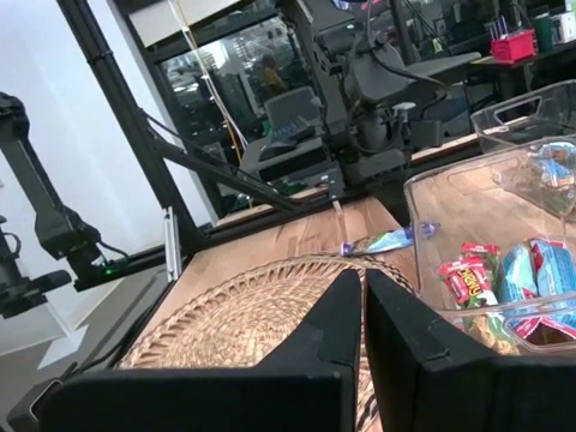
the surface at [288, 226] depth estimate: 77.0 cm.
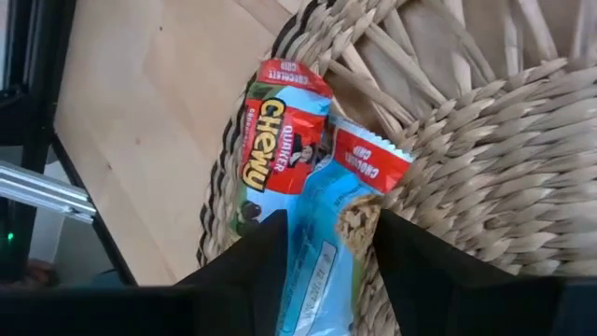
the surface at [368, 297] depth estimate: 11.8 cm.
